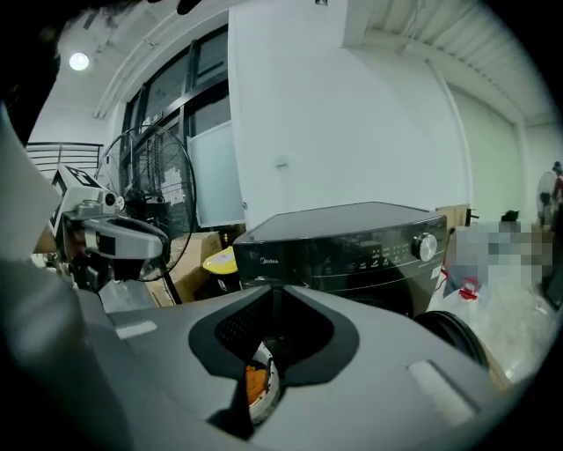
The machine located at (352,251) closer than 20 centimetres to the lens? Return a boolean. False
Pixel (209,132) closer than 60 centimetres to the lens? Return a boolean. False
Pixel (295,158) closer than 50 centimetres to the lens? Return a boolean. False
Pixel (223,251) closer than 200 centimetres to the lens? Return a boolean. True
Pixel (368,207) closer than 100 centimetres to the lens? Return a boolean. True
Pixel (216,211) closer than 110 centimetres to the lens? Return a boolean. False
